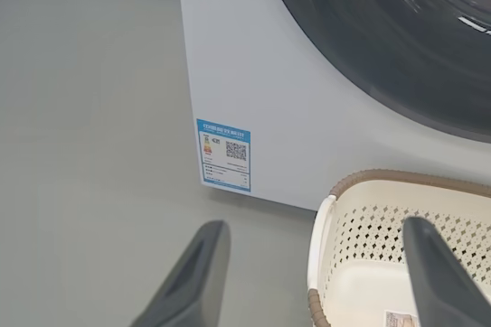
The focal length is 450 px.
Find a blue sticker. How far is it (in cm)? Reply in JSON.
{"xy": [223, 155], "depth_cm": 53.3}
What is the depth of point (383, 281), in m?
0.523
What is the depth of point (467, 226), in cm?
48.1
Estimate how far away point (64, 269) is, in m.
0.488
